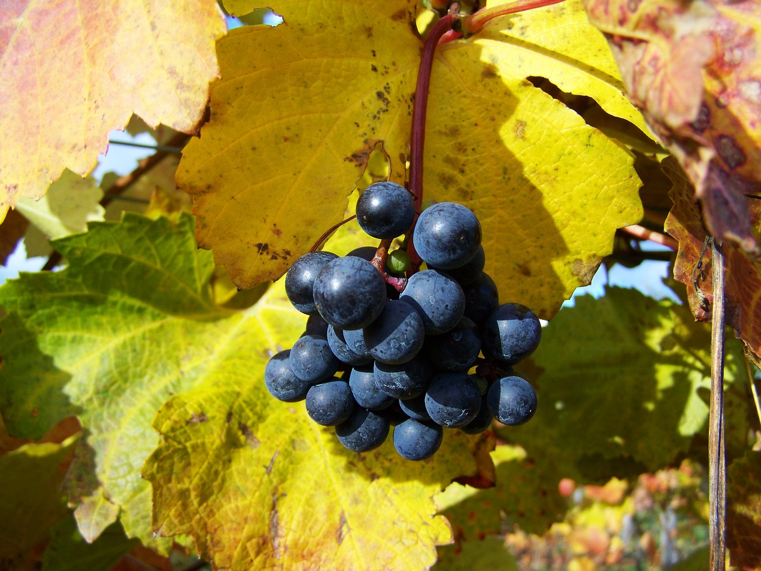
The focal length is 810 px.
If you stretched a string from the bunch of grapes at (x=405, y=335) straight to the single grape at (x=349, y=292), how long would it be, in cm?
1.4
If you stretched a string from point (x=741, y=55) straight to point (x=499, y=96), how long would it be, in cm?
5.7
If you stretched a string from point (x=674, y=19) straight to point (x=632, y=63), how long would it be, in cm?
0.9
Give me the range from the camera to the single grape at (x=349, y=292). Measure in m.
0.148
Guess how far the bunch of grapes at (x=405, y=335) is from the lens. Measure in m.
0.152
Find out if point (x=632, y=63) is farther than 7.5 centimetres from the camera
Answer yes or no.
Yes
